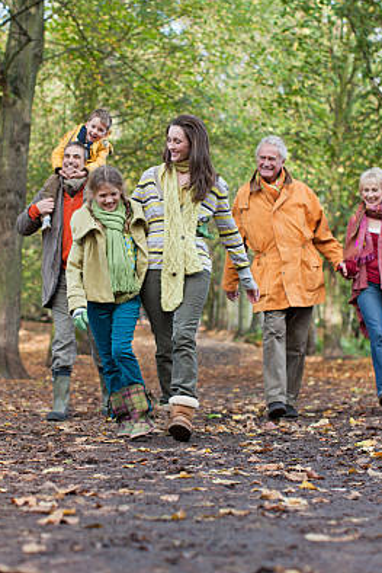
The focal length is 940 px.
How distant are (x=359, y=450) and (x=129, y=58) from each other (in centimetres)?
1184

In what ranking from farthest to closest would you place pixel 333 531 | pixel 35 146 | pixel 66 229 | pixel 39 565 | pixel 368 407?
pixel 35 146
pixel 368 407
pixel 66 229
pixel 333 531
pixel 39 565

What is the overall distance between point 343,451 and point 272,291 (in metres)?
1.89

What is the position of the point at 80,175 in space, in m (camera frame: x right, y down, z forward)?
(-0.94, -0.94, 7.95)

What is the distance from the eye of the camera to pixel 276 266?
26.8 ft

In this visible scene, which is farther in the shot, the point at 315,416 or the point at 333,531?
the point at 315,416

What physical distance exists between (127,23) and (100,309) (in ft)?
31.4

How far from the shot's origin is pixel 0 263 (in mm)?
13319

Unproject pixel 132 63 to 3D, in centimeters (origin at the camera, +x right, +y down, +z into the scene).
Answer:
(-108, -414, 1726)

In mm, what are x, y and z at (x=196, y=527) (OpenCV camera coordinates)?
(24, 1014, 4047)

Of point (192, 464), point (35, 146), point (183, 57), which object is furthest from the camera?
point (35, 146)

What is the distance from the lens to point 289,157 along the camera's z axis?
19850mm

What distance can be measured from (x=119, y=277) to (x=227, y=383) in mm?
9006

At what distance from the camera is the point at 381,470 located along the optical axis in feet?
19.1

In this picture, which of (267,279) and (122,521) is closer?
(122,521)

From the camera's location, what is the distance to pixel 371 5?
14.0 meters

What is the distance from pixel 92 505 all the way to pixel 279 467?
1.71 meters

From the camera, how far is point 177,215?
6836 mm

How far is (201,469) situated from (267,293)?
8.85 feet

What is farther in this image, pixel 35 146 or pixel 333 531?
pixel 35 146

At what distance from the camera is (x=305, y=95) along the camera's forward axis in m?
18.7

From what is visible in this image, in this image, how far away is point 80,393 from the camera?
1285 cm

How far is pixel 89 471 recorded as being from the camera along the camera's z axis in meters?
5.51
